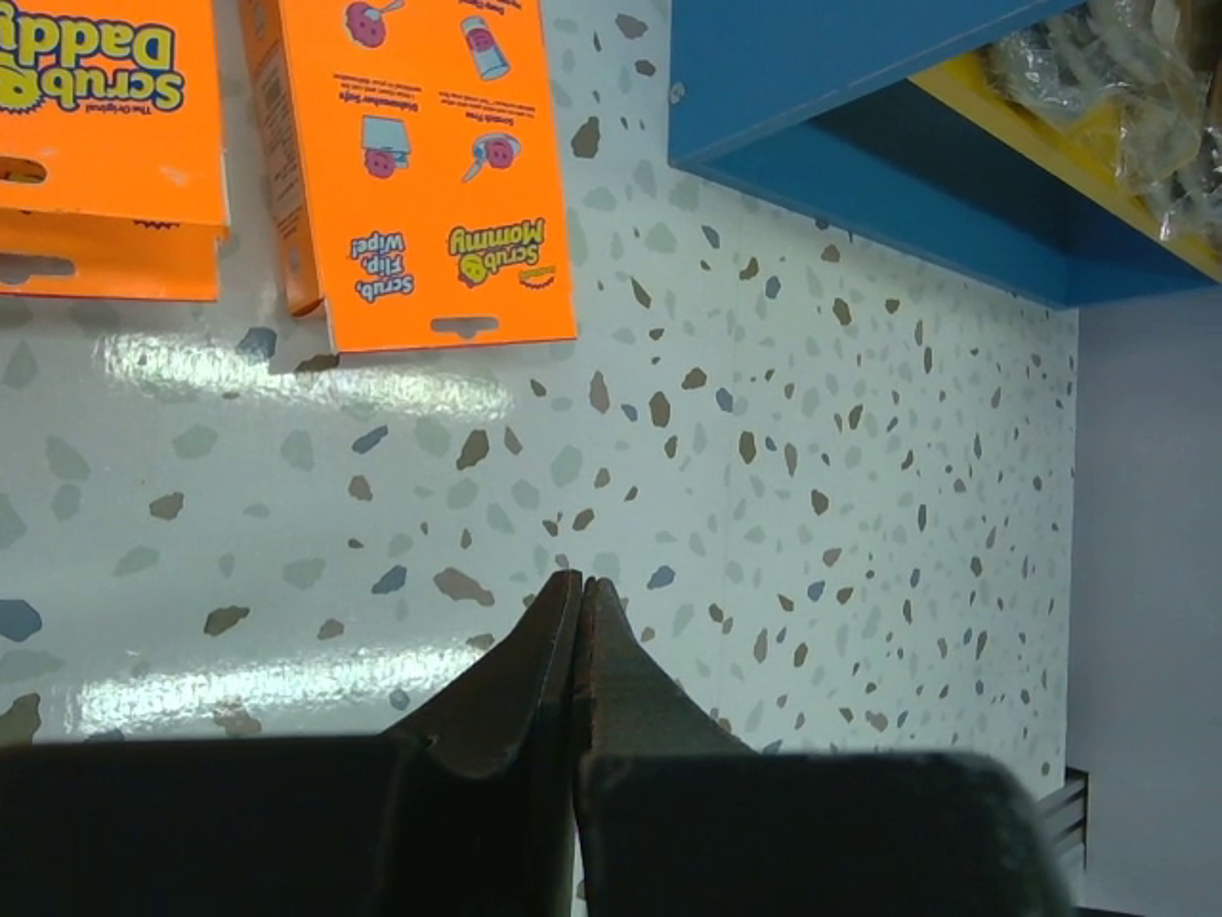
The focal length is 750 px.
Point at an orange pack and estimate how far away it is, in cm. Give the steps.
Position in the image: (405, 109)
Edge pixels: (273, 181), (558, 156)
Apparent size = sqrt((558 - 273)^2 + (181 - 156)^2) = 286 px
True size: about 10.7 cm
Depth = focal length * true size / apparent size = 750 * 10.7 / 286 = 28.1 cm
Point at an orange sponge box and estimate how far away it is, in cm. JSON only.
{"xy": [111, 157], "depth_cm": 17.2}
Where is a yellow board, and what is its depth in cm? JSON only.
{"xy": [957, 81], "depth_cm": 30.3}
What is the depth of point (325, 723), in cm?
28.6
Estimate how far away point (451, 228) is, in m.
0.27
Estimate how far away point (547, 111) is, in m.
0.30
